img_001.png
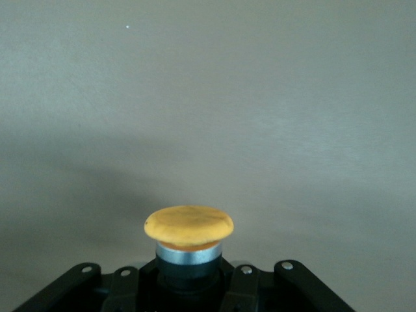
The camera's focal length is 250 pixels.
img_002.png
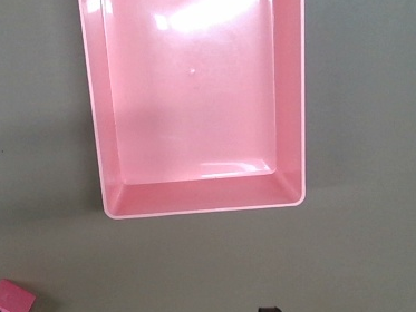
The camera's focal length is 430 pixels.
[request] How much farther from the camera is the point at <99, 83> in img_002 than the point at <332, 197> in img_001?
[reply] 10.0 inches
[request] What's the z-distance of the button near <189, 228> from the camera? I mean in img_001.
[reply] 4.5 inches
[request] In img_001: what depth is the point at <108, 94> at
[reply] 9.6 inches
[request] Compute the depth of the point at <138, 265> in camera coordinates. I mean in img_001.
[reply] 9.6 inches
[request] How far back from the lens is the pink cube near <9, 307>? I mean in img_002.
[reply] 23.2 inches
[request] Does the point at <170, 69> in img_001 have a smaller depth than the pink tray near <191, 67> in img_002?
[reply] yep
